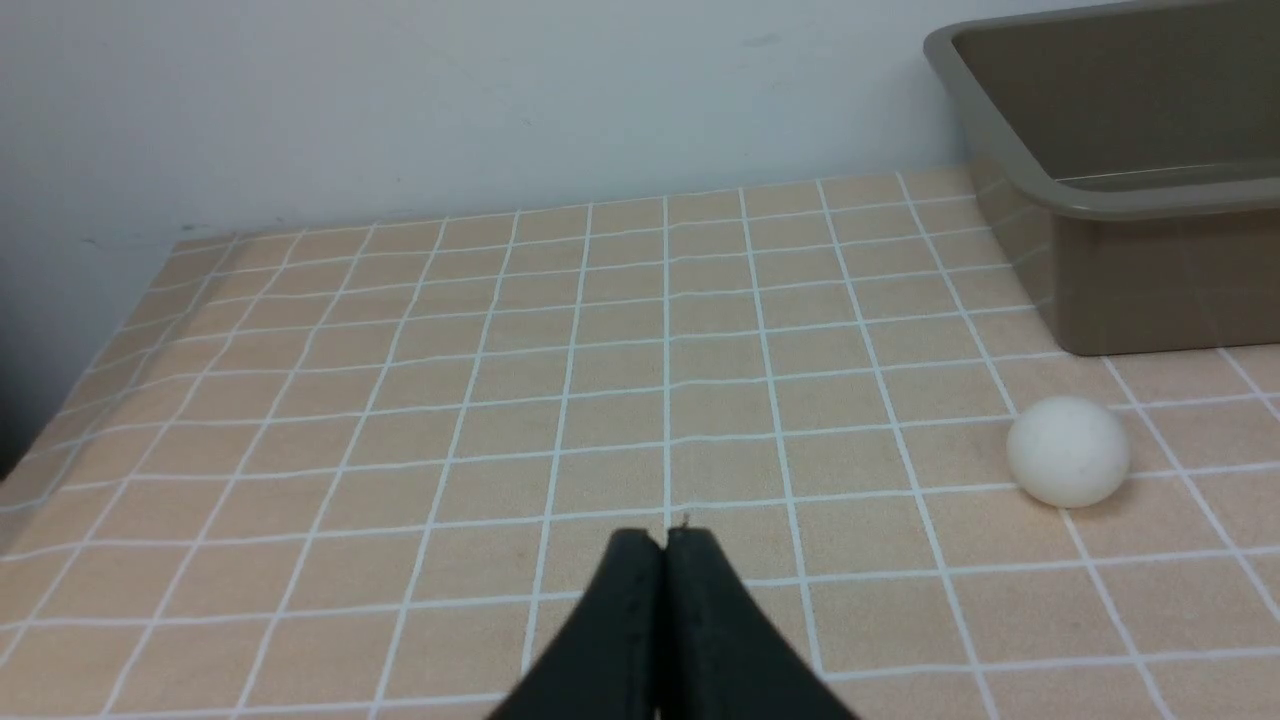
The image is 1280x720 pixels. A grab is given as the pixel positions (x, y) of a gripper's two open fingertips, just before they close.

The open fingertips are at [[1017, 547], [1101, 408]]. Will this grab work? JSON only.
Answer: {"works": false, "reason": "blocked"}

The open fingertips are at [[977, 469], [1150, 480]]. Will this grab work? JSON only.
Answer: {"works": true}

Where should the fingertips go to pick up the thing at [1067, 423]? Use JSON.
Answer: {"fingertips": [[942, 440], [1198, 508]]}

